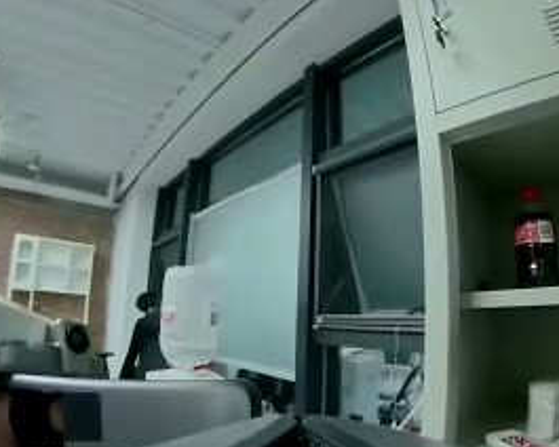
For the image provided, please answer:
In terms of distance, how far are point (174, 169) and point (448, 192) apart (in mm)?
3407

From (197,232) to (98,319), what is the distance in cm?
212.5

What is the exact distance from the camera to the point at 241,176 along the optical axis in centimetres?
257.6

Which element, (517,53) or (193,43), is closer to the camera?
(517,53)

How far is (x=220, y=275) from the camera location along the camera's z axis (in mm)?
1458

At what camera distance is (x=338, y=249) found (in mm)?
1567

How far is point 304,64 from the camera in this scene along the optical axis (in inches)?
74.18

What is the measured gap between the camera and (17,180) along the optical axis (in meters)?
3.356

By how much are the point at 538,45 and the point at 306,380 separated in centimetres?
144.4

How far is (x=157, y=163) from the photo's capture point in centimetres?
331.5

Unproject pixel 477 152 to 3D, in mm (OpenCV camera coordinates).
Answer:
(316, -121, 456)

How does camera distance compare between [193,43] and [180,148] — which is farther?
[180,148]

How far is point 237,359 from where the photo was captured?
1.958 metres

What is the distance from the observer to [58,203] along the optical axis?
12.372 ft

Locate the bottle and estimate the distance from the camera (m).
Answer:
(536, 237), 0.360 m

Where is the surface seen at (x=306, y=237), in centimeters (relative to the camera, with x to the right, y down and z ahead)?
(13.3, 6.6, 154.5)

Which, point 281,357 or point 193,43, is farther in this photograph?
point 193,43

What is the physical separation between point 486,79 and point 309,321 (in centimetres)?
126.3
